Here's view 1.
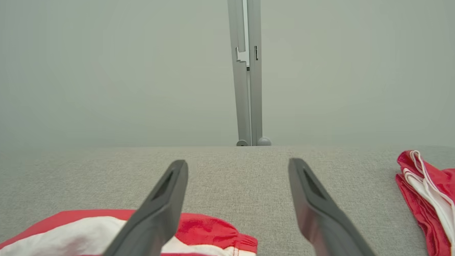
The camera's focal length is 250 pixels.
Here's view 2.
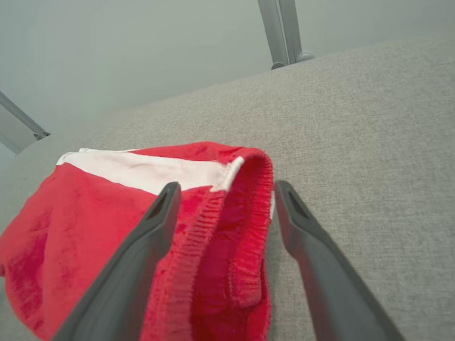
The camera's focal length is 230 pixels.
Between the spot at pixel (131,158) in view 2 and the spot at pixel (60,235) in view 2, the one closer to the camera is the spot at pixel (60,235) in view 2.
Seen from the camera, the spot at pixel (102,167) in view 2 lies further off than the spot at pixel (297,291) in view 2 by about 12 centimeters.
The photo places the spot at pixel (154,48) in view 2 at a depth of 62 centimeters.
